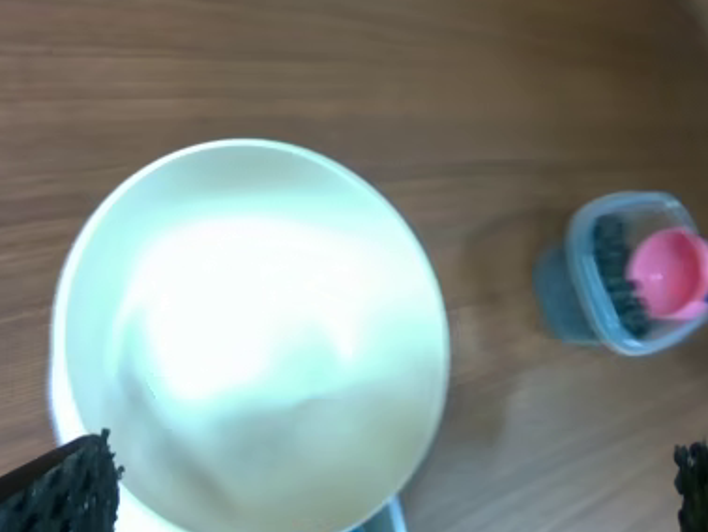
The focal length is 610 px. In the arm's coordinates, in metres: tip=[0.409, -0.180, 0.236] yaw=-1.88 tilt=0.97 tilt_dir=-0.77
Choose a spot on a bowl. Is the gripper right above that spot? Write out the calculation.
Bowl: at (251, 334)
Going straight down, the gripper lands at: (157, 485)
Error right in the image ≈ 0.045 m
Error up in the image ≈ 0.075 m
Image right, in the arm's axes = (cos(yaw), sin(yaw)) = (cos(-1.88), sin(-1.88)) = (-0.304, -0.953)
Image up, in the arm's axes = (-sin(yaw), cos(yaw)) = (0.953, -0.304)
Move = error right × image right + error up × image up = 0.045 × (-0.304, -0.953) + 0.075 × (0.953, -0.304) = (0.058, -0.066) m
Goal = tip + move = (0.409, -0.180) + (0.058, -0.066) = (0.467, -0.246) m
Distance to move = √(0.058² + (-0.066)²) = 0.088 m
Lined up (within 0.02 m)? 0.088 ≥ 0.02, so no
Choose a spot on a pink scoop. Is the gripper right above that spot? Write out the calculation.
Pink scoop: at (677, 263)
Going straight down, the gripper lands at: (157, 485)
Error right in the image ≈ 0.353 m
Error up in the image ≈ 0.168 m
Image right, in the arm's axes = (cos(yaw), sin(yaw)) = (cos(-1.88), sin(-1.88)) = (-0.304, -0.953)
Image up, in the arm's axes = (-sin(yaw), cos(yaw)) = (0.953, -0.304)
Move = error right × image right + error up × image up = 0.353 × (-0.304, -0.953) + 0.168 × (0.953, -0.304) = (0.053, -0.387) m
Goal = tip + move = (0.409, -0.180) + (0.053, -0.387) = (0.462, -0.567) m
Distance to move = √(0.053² + (-0.387)²) = 0.391 m
Lined up (within 0.02 m)? 0.391 ≥ 0.02, so no
